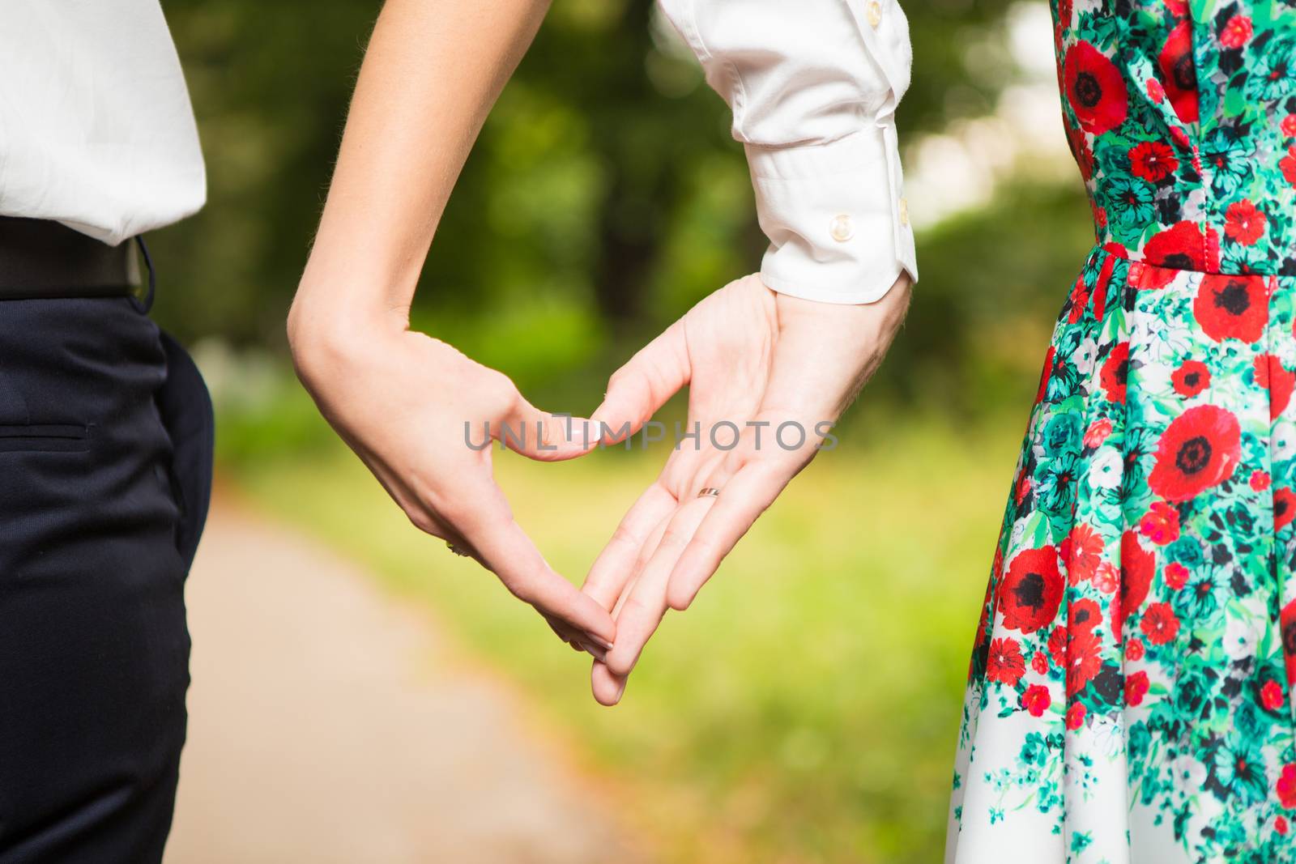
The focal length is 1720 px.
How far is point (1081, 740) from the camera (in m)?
0.59
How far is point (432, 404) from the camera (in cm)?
61.6
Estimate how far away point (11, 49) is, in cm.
62.9
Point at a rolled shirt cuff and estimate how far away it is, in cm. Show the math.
Pixel: (833, 216)
Edges: (816, 144), (854, 302)
Size in pixels = √((854 − 816)² + (302 − 144)²) = 163 px
True size ≈ 6.5 cm
Distance from the camera = focal length × true size / size in pixels = 1720 × 6.5 / 163 = 68.6 cm
